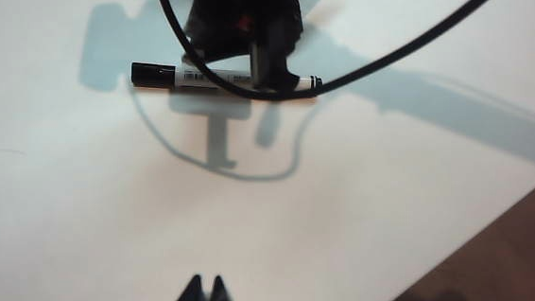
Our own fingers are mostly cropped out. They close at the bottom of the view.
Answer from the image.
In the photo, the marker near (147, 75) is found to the left of the gripper.
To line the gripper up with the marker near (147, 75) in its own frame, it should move 6 centimetres left and 4 centimetres down.
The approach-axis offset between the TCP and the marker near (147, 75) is 22 centimetres.
